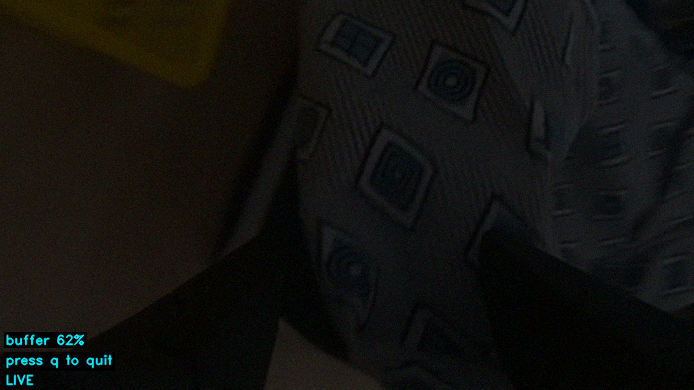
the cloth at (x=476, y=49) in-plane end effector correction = right 2 cm and up 4 cm
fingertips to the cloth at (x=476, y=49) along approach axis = 2 cm
